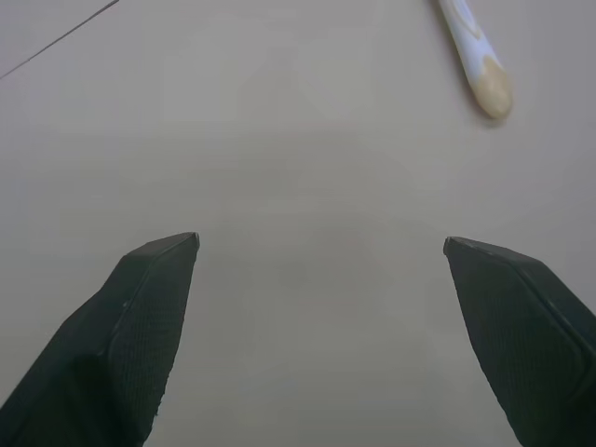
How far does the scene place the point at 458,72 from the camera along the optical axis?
0.619 feet

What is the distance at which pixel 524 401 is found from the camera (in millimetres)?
67

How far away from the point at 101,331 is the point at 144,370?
0.042 ft

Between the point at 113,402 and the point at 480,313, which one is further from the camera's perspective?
the point at 480,313

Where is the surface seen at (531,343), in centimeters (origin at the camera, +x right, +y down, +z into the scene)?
(4.2, 2.1, 6.5)

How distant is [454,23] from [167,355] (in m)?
0.206

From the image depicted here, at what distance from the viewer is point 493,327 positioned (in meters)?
0.077

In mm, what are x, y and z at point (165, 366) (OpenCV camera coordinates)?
(-27, 29, 75)

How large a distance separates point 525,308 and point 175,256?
72 mm

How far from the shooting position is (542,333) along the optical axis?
0.205 feet

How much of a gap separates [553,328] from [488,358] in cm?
2.2

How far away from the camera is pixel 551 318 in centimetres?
6.1

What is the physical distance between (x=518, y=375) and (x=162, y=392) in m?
0.070

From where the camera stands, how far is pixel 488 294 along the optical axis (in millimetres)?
79

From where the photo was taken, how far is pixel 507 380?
7.2 centimetres

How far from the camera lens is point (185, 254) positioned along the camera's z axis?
0.091 metres

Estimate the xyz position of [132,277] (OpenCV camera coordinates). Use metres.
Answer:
(-0.031, 0.010, 0.068)

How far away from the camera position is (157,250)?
0.256 feet

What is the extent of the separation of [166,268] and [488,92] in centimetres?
16.8
